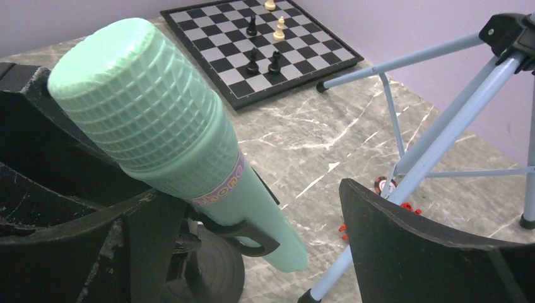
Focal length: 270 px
Query: As pictured, is the light blue music stand at pixel (508, 33) to the right or the left of the gripper fingers?
Result: right
Query: In image coordinates, is the mint-green toy microphone located right or left of the light blue music stand at pixel (508, 33)?
Result: left
Query: Going sideways, which direction moves the gripper toward the small round disc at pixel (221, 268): right or left?
Result: left
Query: Tell me whether the small round disc needs to go down or up in the image to reach the light blue music stand at pixel (508, 33).
Result: up
Query: i need to know: does the light blue music stand at pixel (508, 33) go farther from the camera or closer to the camera when it's moved to the mint-green toy microphone?
Result: closer
